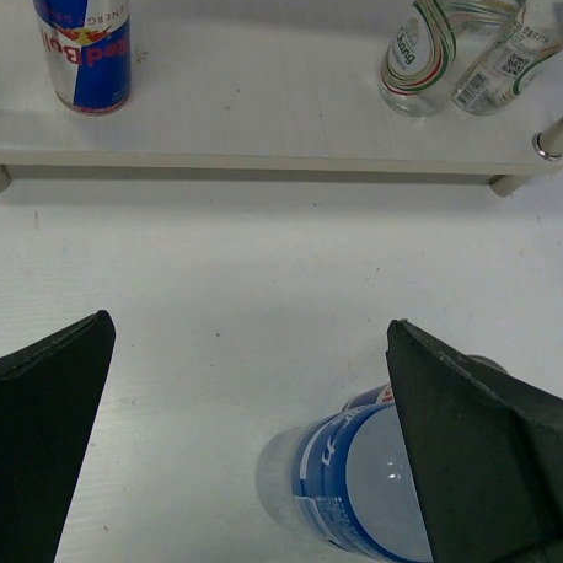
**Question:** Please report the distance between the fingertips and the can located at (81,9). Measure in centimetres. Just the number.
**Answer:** 21.1

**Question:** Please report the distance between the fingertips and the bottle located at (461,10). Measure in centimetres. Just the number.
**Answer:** 28.0

